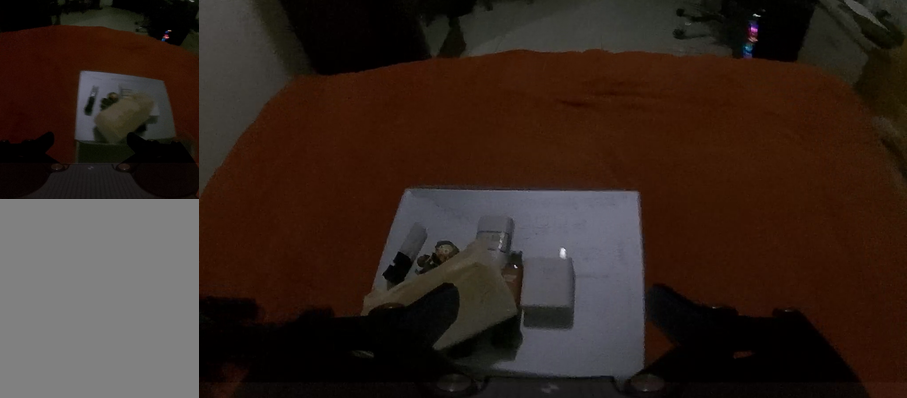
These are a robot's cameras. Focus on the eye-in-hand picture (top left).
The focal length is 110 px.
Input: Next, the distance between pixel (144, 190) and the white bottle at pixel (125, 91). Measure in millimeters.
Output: about 366 millimeters
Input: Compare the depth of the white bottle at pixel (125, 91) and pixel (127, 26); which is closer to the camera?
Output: the white bottle at pixel (125, 91)
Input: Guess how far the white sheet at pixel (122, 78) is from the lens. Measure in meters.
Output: about 0.416 meters
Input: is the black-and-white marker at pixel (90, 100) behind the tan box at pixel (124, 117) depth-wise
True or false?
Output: true
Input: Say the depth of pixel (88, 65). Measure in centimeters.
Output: about 46.1 centimeters
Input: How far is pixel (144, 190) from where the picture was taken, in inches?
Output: about 1.4 inches
